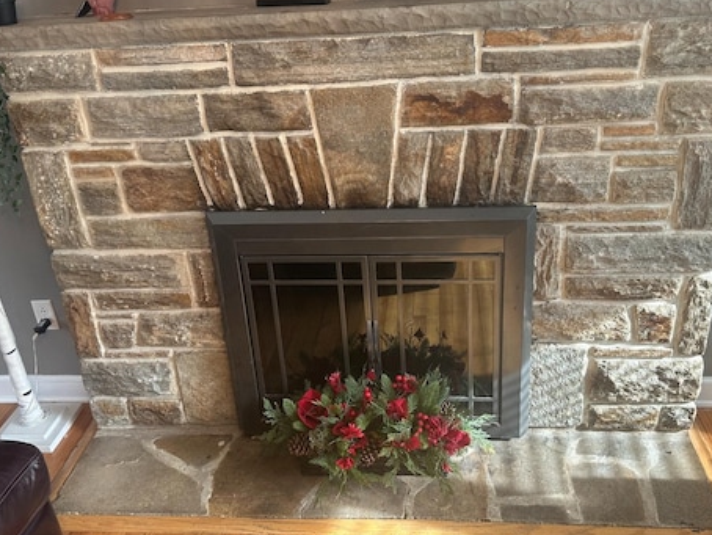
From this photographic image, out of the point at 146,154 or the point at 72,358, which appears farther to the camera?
the point at 72,358

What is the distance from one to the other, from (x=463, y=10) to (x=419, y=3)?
12 centimetres

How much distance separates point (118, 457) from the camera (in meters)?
2.25

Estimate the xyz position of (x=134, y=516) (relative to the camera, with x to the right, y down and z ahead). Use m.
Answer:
(-0.63, 0.70, 2.04)

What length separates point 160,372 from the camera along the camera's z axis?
87.5 inches

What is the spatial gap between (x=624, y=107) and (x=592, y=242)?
1.23 feet

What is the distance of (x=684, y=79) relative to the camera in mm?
1698

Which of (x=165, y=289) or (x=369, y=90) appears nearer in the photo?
(x=369, y=90)

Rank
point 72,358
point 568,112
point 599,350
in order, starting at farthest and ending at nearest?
point 72,358
point 599,350
point 568,112

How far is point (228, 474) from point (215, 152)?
96 cm

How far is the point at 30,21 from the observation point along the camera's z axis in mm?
1880

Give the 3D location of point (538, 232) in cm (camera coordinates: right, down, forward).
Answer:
(50, -9, 190)

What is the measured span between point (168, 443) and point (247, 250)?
0.74 meters

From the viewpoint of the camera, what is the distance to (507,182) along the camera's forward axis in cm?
185

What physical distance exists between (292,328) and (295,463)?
0.41 m

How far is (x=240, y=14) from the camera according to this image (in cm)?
171

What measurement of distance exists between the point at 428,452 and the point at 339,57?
1095mm

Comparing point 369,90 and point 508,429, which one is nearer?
point 369,90

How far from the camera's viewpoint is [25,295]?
2371mm

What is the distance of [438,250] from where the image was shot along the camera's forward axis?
6.30 ft

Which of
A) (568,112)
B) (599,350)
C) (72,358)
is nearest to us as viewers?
(568,112)

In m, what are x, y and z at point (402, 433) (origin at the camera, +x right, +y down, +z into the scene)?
(0.13, 0.45, 1.95)

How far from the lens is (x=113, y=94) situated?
1.83 metres
